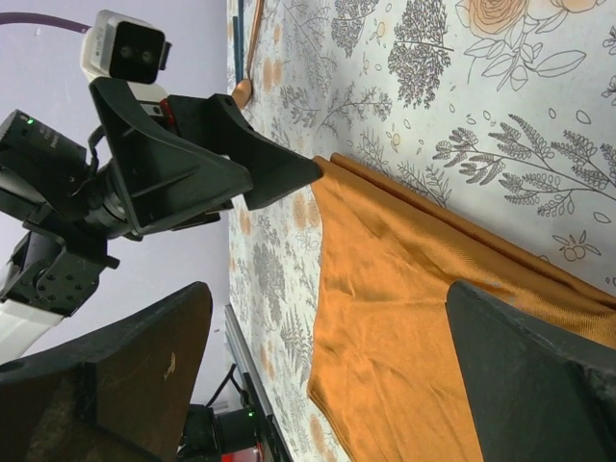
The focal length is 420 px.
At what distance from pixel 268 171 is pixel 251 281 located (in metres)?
0.378

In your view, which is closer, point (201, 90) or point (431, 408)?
point (431, 408)

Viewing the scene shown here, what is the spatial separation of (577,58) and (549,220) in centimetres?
6.1

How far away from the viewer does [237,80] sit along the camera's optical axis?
0.628 meters

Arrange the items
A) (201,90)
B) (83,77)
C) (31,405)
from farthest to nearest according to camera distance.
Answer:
(201,90)
(83,77)
(31,405)

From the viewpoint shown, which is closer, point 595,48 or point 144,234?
point 595,48

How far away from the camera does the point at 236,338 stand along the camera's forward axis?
840 millimetres

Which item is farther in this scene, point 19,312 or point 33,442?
point 19,312

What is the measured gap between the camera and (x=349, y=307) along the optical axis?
0.331 m

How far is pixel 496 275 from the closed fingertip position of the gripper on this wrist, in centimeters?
7.8

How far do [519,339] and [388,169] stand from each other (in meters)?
0.191

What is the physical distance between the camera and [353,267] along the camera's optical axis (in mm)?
320

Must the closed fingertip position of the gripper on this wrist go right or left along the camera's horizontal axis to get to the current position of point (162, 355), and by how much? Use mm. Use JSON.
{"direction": "left", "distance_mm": 44}

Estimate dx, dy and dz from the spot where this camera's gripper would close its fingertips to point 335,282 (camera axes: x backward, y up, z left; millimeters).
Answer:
(-204, -24, -16)

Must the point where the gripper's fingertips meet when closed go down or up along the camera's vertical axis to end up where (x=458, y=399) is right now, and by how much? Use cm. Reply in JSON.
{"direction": "down", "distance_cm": 7.1}

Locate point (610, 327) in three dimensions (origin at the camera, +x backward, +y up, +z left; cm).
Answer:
(-13.3, -3.3, -10.2)

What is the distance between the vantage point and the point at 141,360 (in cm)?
9.6

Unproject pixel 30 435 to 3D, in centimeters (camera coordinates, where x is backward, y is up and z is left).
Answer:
(-6.2, -3.0, 4.0)

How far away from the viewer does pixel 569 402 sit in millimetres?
70

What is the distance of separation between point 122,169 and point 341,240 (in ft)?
0.544

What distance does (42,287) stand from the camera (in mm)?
360

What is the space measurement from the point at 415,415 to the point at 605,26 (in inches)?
8.90

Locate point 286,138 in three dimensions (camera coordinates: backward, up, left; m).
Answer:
(-0.456, 0.101, 0.023)

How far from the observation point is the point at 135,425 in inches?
3.64

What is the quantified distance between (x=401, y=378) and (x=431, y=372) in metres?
0.035

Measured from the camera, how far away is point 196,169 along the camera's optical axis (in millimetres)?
252

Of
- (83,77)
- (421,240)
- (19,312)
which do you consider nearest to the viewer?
(421,240)
